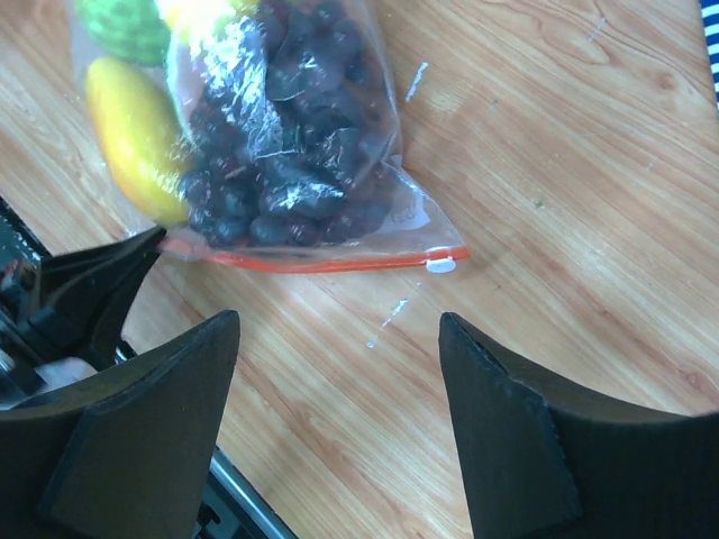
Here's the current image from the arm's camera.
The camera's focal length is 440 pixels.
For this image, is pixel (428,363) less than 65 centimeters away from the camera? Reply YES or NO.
YES
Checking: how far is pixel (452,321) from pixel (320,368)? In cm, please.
The real-world distance between pixel (452,321) and pixel (320,368) is approximately 18.5 centimeters.
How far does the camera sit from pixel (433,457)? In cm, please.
Pixel (433,457) has a depth from the camera of 27.9 centimeters.
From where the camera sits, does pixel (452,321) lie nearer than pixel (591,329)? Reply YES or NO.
YES
